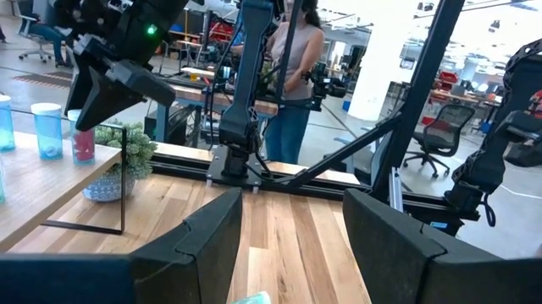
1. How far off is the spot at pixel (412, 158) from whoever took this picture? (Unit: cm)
368.1 cm
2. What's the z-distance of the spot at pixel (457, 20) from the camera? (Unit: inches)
20.3 in
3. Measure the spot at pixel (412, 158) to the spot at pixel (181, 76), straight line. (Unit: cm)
314.3 cm
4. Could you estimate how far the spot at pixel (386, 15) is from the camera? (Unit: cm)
420.4 cm
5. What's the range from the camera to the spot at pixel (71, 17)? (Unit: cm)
27.5 cm
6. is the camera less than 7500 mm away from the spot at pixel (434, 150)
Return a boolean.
true
